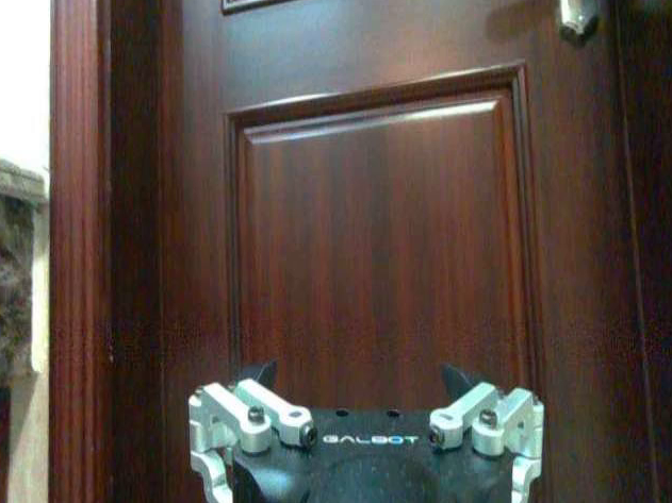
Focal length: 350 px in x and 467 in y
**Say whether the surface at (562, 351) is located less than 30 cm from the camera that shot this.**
no

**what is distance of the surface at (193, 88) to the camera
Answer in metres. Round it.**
Close to 0.58 m.

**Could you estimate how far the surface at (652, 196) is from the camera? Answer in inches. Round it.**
16 in from the camera.

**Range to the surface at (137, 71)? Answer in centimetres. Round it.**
It's roughly 54 cm from the lens.

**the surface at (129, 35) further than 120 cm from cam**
no

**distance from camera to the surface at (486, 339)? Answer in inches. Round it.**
19 in from the camera.

